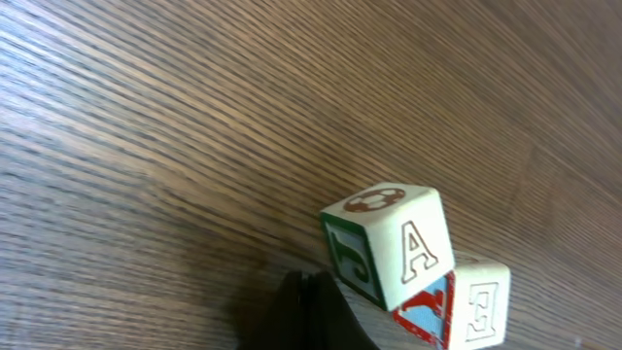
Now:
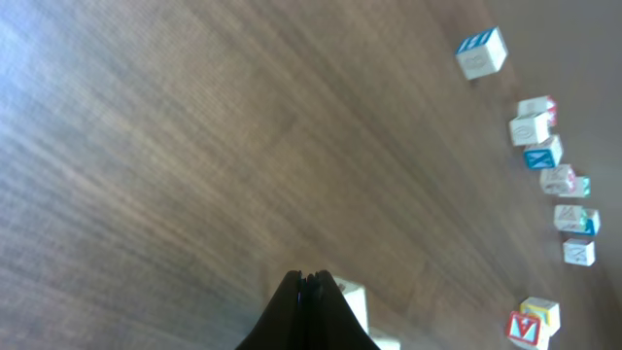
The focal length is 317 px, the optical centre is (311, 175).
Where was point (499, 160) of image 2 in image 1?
out of view
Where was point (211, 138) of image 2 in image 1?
out of view
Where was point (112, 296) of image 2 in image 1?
[15, 245]
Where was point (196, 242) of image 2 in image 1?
[142, 149]
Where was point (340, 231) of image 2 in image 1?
[389, 112]
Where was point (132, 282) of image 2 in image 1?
[45, 221]
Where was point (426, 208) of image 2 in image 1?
[525, 65]
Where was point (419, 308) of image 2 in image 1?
[528, 214]
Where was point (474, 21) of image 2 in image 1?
out of view
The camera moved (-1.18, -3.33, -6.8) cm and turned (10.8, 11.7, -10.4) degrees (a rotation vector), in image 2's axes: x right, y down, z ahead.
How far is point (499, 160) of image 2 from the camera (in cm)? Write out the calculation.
Same point in image 1: out of view, so can't triangulate
Depth by eye ≈ 34.8 cm
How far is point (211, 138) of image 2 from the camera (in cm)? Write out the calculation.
Same point in image 1: out of view, so can't triangulate
Depth by eye ≈ 15.4 cm
